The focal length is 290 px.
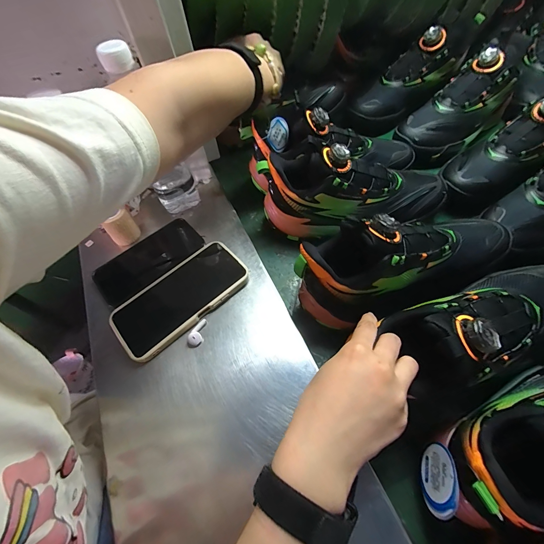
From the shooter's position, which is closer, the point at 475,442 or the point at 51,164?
the point at 51,164

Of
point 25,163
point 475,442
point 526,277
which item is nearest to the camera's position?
point 25,163

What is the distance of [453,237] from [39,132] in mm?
382

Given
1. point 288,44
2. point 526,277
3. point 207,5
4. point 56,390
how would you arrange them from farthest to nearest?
point 288,44
point 207,5
point 526,277
point 56,390

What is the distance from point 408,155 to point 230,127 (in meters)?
0.314

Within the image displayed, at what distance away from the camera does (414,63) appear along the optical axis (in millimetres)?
520

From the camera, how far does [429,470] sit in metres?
0.268

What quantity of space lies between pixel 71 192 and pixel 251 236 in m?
0.317

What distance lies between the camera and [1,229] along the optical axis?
132 millimetres

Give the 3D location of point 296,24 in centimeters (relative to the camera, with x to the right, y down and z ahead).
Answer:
(3.7, -37.6, 43.7)

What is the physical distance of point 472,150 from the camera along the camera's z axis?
46.7 centimetres

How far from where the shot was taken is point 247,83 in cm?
29.4

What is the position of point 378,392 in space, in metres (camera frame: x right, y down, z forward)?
(0.078, 0.089, 0.212)

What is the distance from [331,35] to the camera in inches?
18.71

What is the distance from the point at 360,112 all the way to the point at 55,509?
0.650 m

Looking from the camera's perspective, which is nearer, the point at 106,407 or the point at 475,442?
the point at 475,442

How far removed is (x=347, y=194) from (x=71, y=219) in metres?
0.314

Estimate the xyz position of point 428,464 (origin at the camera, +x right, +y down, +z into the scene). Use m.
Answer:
(0.148, 0.183, 0.272)

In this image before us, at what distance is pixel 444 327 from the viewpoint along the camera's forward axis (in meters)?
0.237

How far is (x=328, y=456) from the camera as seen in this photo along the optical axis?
0.629ft

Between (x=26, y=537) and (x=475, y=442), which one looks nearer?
(x=26, y=537)

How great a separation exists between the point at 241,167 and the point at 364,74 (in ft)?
1.141

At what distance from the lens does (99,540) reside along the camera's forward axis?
12.12 inches
